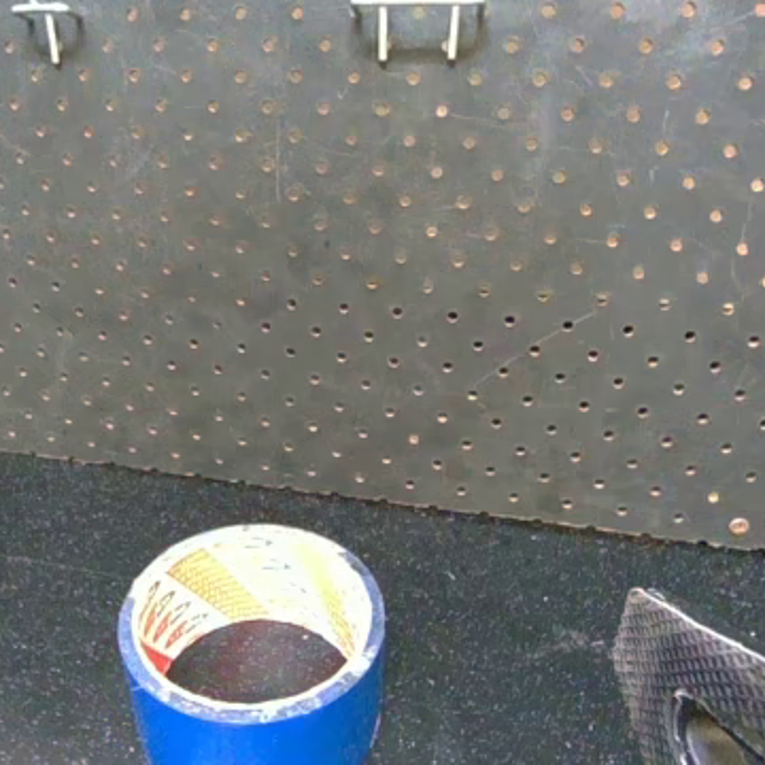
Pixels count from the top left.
sensor-to-blue tape roll near x=256, y=640 distance: 0.291 meters.
Vertical TCP aim correction toward the blue tape roll near x=256, y=640 (wrist cam): Down.
the blue tape roll near x=256, y=640 L-R distance from jaws: Left by 0.021 meters.
